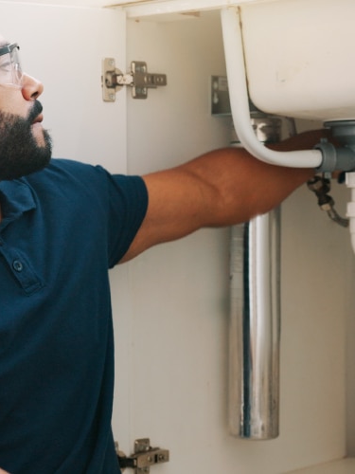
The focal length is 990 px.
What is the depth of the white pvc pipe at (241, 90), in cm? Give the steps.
Edges: (222, 9), (312, 168)
True span ≈ 25.2 cm
Apparent span = √((312 - 222)² + (168 - 9)²) = 183 px
Distance from the camera = focal length × true span / apparent span = 990 × 25.2 / 183 = 136.3 cm
